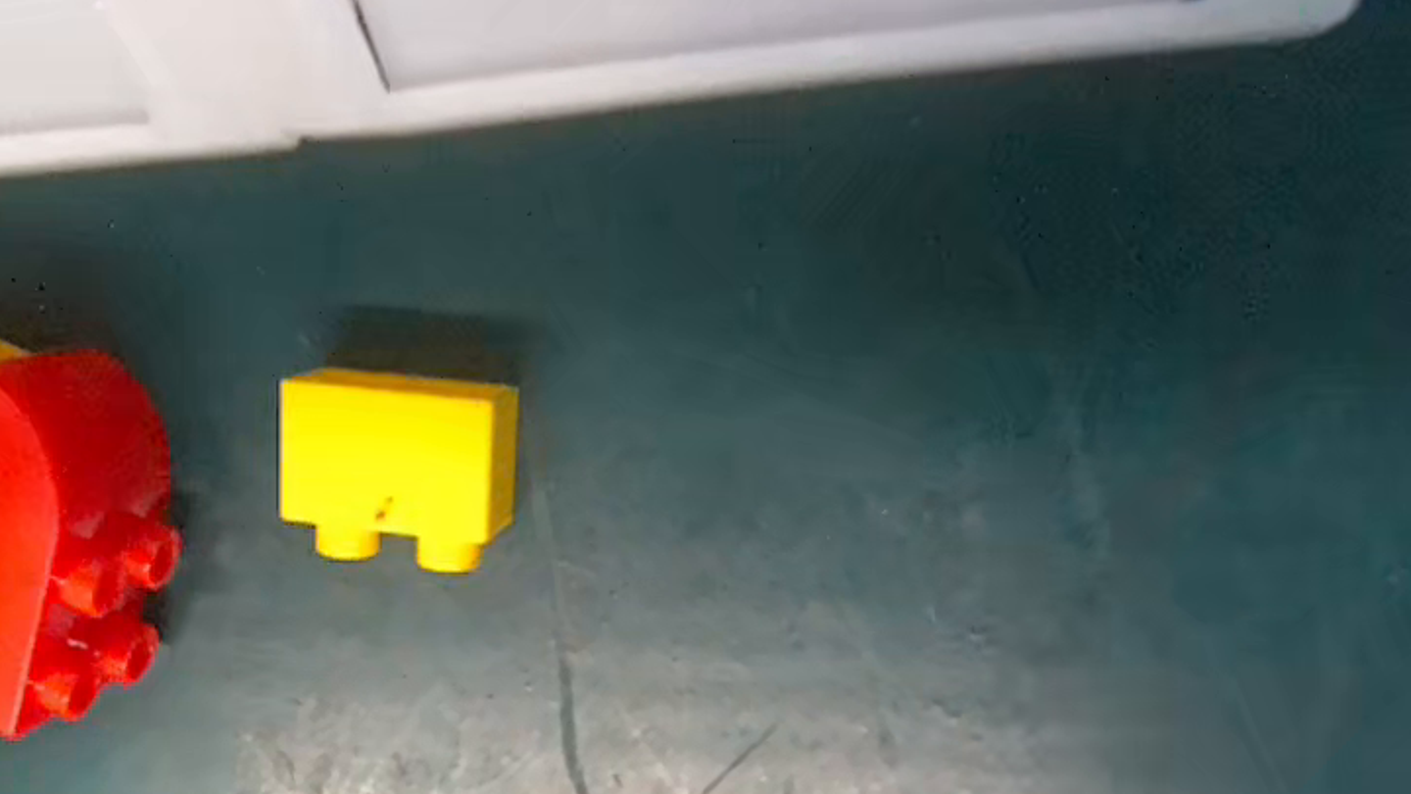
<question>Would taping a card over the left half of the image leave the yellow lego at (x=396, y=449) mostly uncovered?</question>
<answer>No.</answer>
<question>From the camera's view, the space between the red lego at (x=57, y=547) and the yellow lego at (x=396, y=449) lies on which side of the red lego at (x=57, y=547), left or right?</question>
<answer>Right.</answer>
